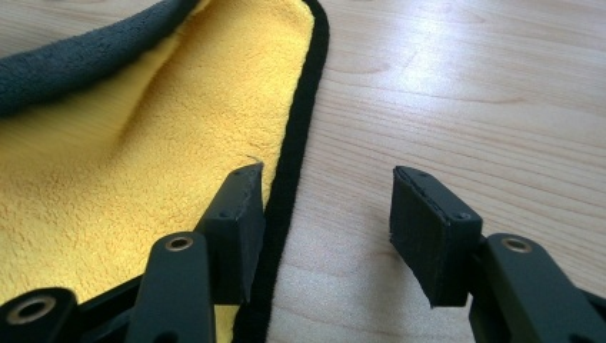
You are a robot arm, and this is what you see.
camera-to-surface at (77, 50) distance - 5.8 inches
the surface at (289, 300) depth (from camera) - 4.0 inches
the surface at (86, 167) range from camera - 4.4 inches
